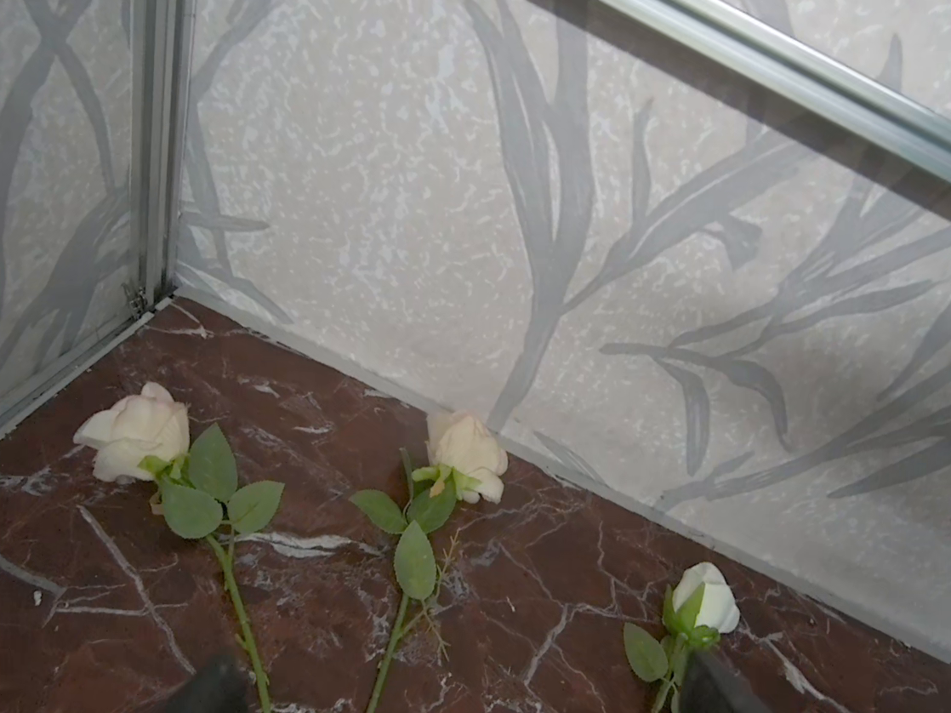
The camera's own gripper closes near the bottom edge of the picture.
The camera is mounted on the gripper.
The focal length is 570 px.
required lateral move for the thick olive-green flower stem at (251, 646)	left
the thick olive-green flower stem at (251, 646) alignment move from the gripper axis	left 131 millimeters; down 230 millimeters
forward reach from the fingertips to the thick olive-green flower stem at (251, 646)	190 millimeters
